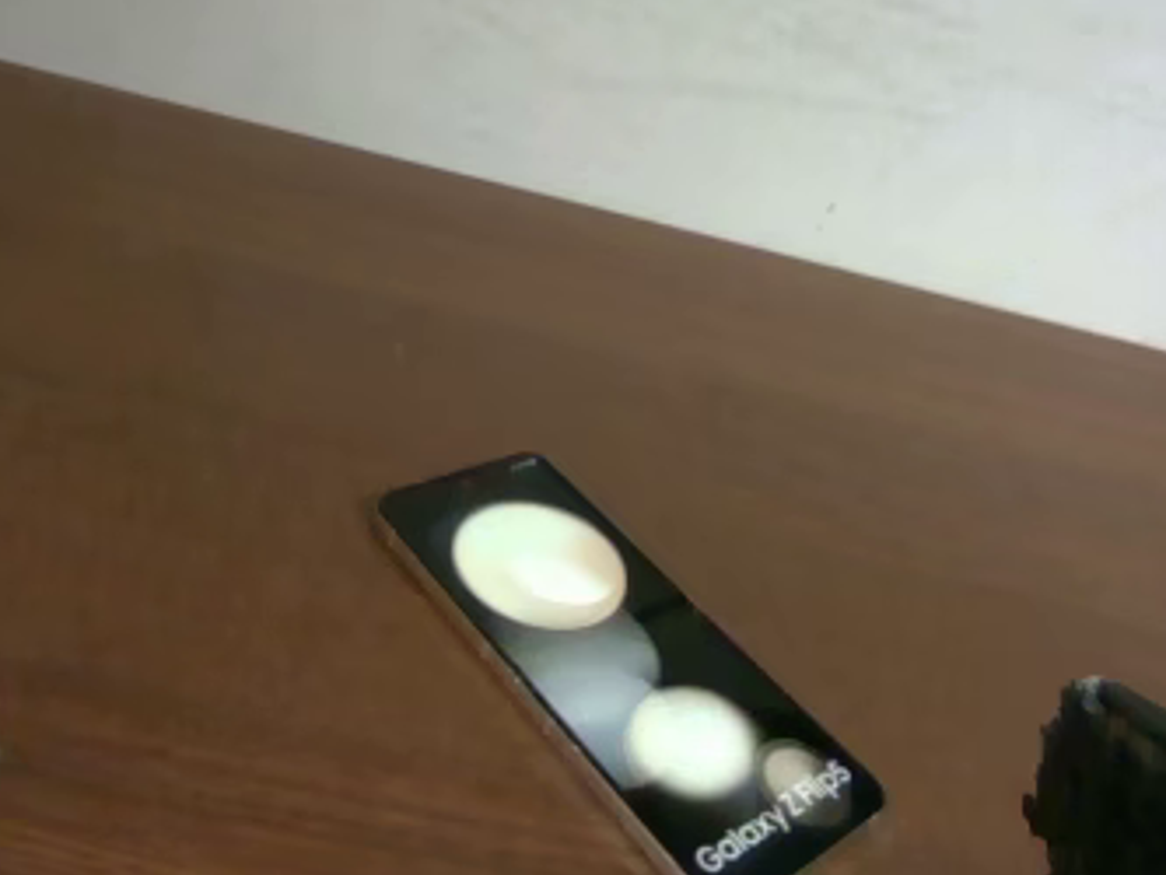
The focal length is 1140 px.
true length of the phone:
16.2 cm
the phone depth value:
30.4 cm
